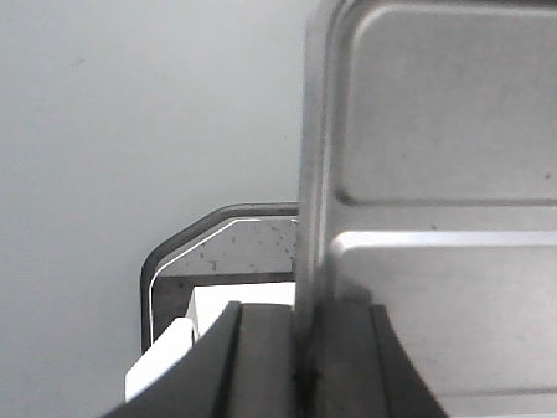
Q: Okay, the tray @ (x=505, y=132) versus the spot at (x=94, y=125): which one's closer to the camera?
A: tray @ (x=505, y=132)
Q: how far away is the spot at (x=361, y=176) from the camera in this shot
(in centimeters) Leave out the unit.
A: 12.3
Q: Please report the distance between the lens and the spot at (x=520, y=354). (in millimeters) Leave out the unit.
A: 137
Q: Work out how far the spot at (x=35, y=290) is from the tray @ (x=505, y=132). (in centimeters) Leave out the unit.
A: 92.6
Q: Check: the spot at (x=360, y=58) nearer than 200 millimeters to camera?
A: Yep
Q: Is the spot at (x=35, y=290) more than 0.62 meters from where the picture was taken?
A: Yep
